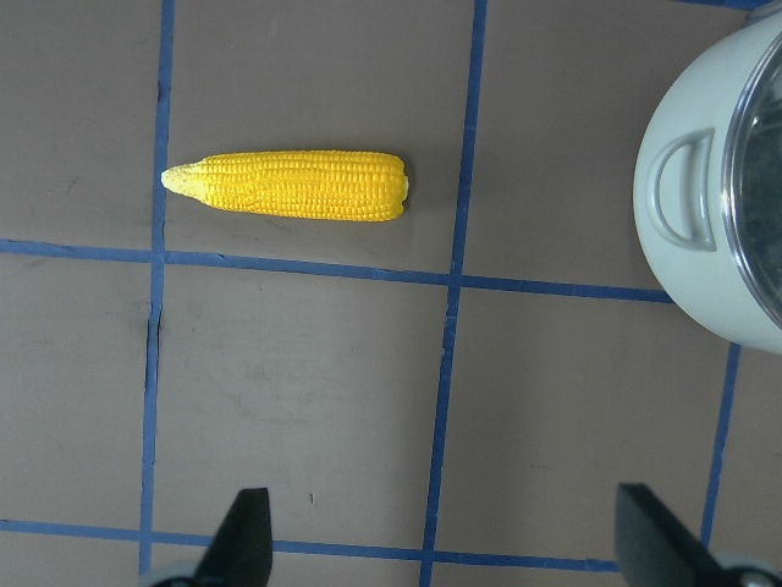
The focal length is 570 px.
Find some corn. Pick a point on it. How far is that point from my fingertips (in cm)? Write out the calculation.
Where the fingertips would meet: at (438, 498), depth: about 16.0 cm
Corn: at (302, 184), depth: about 40.3 cm
Forward = object depth - fingertip depth = 40.3 - 16.0 = 24.3 cm
Right of the fingertips: about -7.9 cm
Down from the fingertips: about -13.6 cm
Total distance = sqrt(forward^2 + right^2 + down^2) = sqrt(24.3^2 + (-7.9)^2 + (-13.6)^2) = 28.9 cm
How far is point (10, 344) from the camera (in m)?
0.453
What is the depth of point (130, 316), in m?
0.453
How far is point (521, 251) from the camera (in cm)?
45.5
